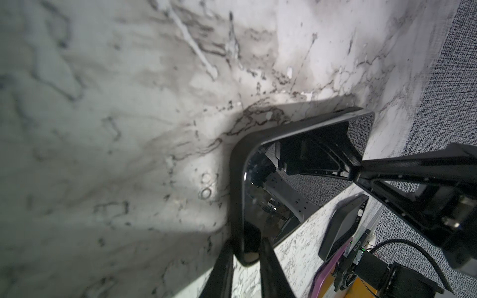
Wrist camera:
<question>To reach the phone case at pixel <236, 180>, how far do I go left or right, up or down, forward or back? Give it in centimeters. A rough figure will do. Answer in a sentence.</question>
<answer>In the end effector's own frame, reaching the phone case at pixel <236, 180> takes a move of 0 centimetres to the left, 4 centimetres up and 0 centimetres forward.</answer>
